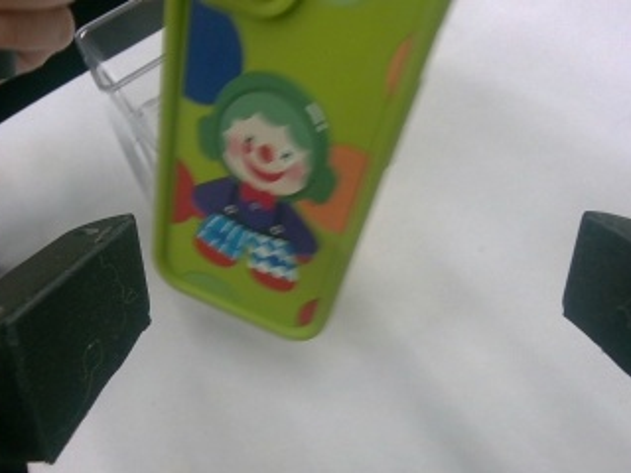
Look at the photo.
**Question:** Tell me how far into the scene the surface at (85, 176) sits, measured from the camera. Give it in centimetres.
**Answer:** 34.0 centimeters

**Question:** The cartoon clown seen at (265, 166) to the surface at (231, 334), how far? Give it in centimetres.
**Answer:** 12.2 centimeters

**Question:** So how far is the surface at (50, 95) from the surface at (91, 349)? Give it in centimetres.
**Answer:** 45.8 centimeters

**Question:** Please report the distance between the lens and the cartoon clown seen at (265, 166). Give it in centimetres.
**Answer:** 13.4 centimeters

